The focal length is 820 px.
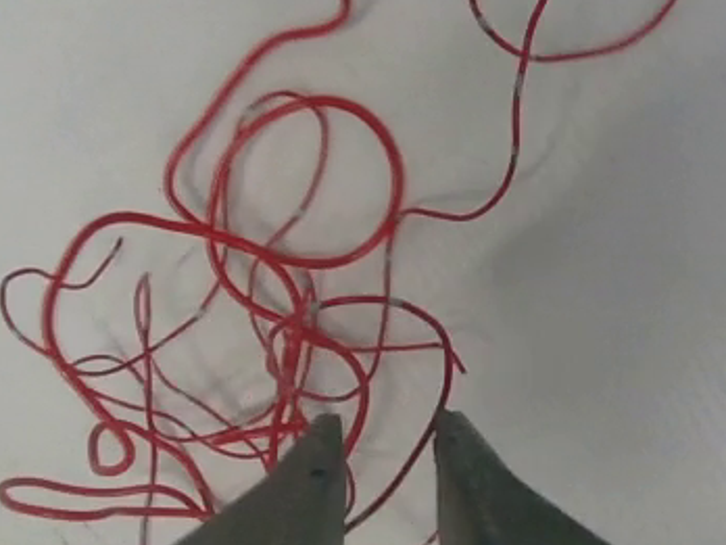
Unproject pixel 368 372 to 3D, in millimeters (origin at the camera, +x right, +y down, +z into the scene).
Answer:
(2, 29, 231)

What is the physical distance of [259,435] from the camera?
0.254 m

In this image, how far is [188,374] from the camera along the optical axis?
0.261 meters

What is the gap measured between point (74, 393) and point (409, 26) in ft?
0.569

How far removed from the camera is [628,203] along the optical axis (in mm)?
189

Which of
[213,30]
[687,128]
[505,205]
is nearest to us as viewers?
[687,128]

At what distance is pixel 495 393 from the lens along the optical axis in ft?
0.706

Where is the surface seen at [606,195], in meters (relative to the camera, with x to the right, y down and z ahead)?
(0.057, -0.018, 0.191)

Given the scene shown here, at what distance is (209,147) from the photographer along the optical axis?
0.777 ft

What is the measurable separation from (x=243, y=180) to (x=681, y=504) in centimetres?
14.6

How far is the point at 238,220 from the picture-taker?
23.8 centimetres

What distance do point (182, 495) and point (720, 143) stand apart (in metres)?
0.200

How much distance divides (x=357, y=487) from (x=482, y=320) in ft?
0.226

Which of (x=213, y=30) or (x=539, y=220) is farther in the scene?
(x=213, y=30)

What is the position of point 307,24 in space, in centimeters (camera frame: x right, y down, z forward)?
(-1.4, -6.3, 21.5)

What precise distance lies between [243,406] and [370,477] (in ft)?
0.152

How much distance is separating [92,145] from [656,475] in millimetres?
189

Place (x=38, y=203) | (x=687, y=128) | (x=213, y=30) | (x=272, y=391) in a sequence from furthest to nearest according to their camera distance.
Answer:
(x=38, y=203) → (x=272, y=391) → (x=213, y=30) → (x=687, y=128)

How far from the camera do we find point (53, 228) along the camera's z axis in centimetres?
27.1

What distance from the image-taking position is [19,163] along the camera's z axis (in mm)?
270

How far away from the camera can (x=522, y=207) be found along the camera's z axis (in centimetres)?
20.1

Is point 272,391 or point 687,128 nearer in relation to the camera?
point 687,128

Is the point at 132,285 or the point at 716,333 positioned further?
the point at 132,285
